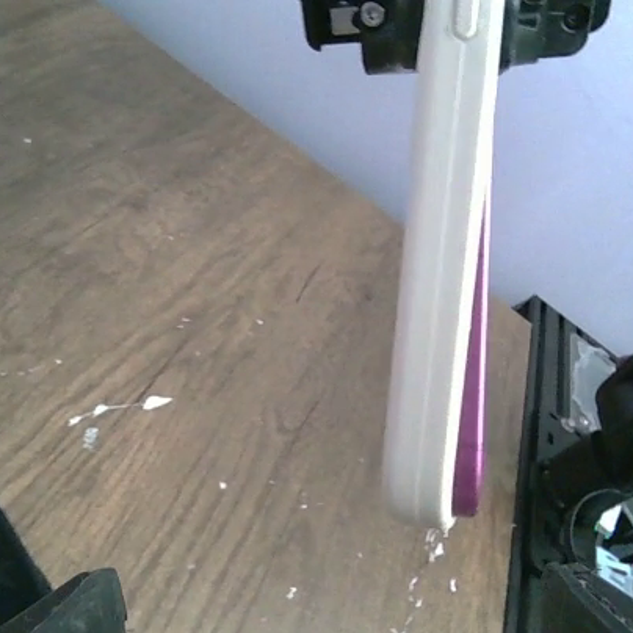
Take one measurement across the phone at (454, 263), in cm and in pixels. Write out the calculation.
Actual size ≈ 1.4 cm
Edges: (402, 261), (487, 265)
Size in the image = sqrt((487 - 402)^2 + (265 - 261)^2) = 85 px
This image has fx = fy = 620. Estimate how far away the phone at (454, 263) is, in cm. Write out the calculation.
Distance from the camera = focal length * actual size / size in the image = 620 * 1.4 / 85 = 10.2 cm
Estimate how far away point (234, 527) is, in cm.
37.5
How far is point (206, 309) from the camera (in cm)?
47.1
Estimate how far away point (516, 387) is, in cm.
63.4
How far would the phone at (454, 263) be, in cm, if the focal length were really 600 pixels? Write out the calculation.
Distance from the camera = focal length * actual size / size in the image = 600 * 1.4 / 85 = 9.9 cm
